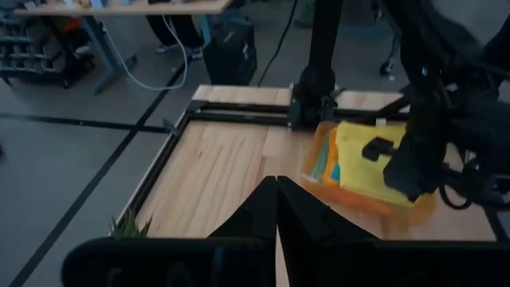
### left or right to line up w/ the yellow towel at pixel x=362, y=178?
right

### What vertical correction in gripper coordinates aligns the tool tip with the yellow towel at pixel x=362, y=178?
down 17.5 centimeters

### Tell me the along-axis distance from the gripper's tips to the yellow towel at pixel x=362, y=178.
about 35.0 centimeters

